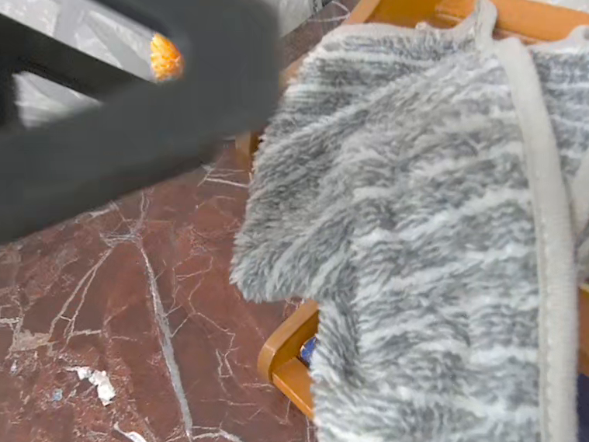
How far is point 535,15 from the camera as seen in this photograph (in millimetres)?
255

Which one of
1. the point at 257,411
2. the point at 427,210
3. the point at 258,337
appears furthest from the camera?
the point at 258,337

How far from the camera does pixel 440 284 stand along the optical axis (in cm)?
13.6

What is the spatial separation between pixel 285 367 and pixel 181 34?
0.267 metres

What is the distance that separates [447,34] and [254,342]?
22.2 centimetres

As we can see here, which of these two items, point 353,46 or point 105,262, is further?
point 105,262

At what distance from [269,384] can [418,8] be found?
0.225 m

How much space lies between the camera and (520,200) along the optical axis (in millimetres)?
130

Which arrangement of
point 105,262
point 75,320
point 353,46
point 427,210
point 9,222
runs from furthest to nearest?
point 105,262 → point 75,320 → point 353,46 → point 427,210 → point 9,222

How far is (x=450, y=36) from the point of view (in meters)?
0.249

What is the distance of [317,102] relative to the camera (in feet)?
0.754

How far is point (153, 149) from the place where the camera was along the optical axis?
0.235ft

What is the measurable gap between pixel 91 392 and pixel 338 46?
28.5 cm

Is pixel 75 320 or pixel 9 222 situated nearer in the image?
pixel 9 222

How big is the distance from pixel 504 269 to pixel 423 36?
141mm

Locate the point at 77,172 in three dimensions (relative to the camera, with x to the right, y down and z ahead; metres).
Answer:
(-0.027, -0.005, 0.067)

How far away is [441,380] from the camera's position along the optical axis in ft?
0.413

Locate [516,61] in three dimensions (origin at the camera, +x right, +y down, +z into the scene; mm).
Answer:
(65, -42, 159)

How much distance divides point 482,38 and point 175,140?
0.696 ft

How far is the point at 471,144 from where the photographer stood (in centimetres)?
14.4

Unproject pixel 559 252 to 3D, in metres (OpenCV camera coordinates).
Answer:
(0.063, 0.008, 0.123)

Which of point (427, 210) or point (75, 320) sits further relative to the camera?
point (75, 320)

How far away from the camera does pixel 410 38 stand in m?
0.240
